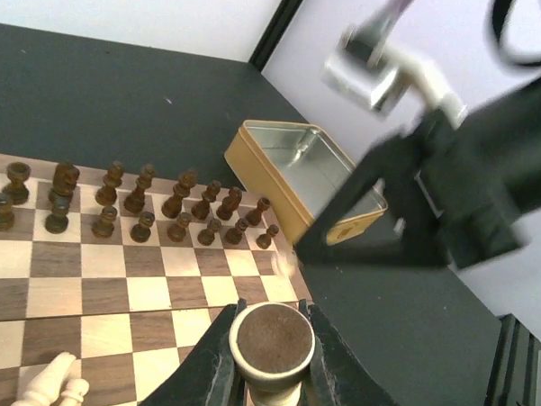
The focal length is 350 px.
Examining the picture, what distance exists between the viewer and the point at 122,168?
11.20 inches

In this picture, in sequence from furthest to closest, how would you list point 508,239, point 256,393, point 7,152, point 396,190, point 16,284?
point 7,152, point 16,284, point 396,190, point 508,239, point 256,393

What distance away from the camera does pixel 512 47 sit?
0.54 meters

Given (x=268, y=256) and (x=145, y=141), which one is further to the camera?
(x=145, y=141)

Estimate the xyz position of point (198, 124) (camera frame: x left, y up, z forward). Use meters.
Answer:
(0.103, 0.112, 0.505)

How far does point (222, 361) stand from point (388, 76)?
16.1 centimetres

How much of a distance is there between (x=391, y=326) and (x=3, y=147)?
44.8 cm

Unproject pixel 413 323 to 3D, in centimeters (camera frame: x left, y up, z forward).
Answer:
(-18.4, -15.5, 45.2)

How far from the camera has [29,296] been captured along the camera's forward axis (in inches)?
8.73

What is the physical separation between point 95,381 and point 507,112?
0.858ft

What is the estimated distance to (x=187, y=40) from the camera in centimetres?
67.6

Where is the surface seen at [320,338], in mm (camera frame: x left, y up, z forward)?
(-10, -27, 71)

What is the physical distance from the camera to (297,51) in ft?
2.54

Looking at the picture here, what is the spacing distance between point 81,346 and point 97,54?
42.7 centimetres

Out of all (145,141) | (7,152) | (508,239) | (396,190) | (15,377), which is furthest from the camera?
(145,141)

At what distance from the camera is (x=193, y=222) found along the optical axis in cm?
33.9

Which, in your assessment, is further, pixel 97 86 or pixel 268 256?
pixel 97 86

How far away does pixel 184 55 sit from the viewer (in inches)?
25.20

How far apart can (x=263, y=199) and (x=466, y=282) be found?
49.1 cm

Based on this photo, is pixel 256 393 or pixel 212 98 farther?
pixel 212 98

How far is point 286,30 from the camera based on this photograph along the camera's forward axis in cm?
78.1

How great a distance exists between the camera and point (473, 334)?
1.672 ft

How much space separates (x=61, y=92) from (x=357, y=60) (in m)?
0.37
